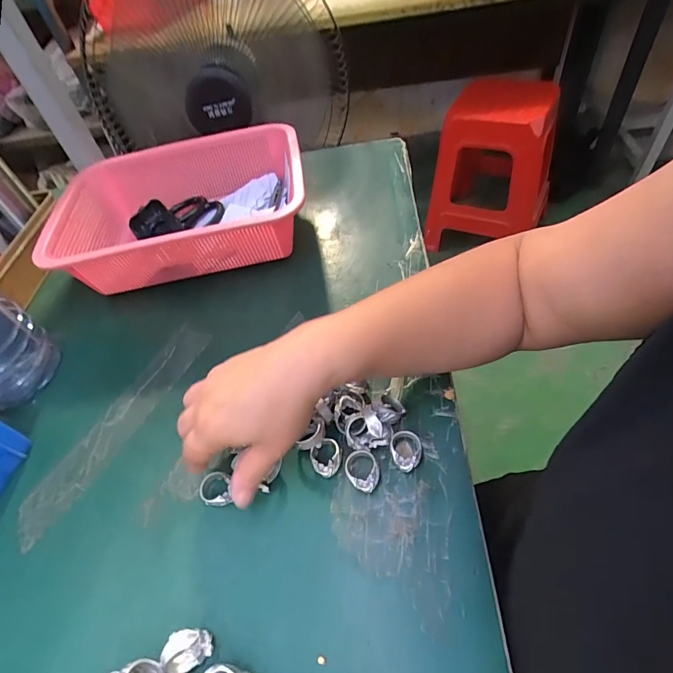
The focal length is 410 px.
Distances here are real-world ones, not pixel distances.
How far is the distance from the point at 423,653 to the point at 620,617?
0.124 meters

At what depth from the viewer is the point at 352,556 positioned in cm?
28.4

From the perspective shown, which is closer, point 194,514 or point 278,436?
point 278,436

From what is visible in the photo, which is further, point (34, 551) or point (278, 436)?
point (34, 551)

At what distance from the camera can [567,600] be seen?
19.8 cm

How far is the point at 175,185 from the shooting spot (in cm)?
57.3

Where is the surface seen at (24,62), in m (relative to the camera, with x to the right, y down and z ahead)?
(-0.349, -0.307, 0.458)

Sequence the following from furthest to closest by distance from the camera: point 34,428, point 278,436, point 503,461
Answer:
point 503,461 → point 34,428 → point 278,436

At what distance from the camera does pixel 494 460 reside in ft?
3.374

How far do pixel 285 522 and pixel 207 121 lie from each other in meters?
0.572

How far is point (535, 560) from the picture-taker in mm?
233

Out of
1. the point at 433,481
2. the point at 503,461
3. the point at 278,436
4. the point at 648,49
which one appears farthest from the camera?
the point at 648,49

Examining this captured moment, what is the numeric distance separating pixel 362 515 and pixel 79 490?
24.2cm

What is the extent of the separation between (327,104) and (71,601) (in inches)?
28.06

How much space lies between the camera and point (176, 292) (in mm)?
486

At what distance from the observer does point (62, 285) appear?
523mm

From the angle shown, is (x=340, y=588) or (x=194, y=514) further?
(x=194, y=514)

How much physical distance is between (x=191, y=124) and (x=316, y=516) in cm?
58.5

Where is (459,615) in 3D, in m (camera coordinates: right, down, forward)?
(0.076, 0.173, 0.253)

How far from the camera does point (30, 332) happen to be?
424 mm

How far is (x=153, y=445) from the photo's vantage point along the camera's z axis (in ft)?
1.190

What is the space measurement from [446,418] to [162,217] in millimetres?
424

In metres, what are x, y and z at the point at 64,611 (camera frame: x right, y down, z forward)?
(-0.196, 0.199, 0.295)
